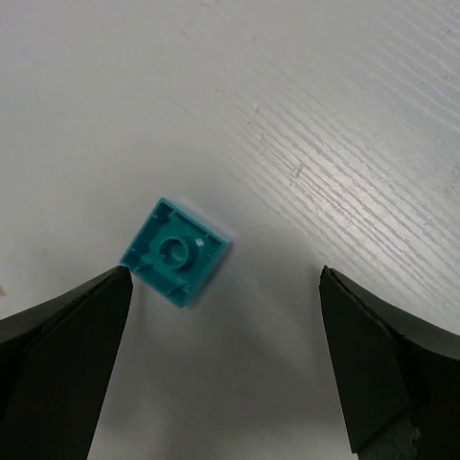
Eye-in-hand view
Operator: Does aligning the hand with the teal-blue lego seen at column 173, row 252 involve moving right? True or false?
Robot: false
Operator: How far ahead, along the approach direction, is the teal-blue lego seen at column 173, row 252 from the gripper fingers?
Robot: I'd say 0.008 metres.
